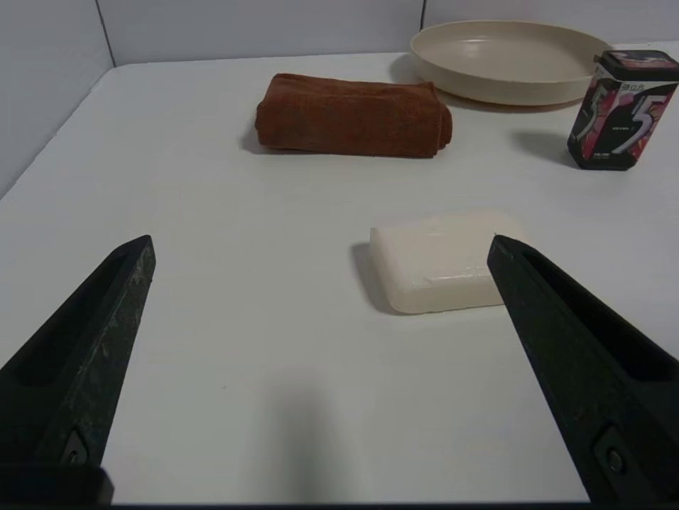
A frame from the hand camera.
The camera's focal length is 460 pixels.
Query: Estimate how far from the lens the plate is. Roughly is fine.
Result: 53 centimetres
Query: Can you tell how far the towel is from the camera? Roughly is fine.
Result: 37 centimetres
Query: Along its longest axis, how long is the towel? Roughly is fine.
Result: 16 centimetres
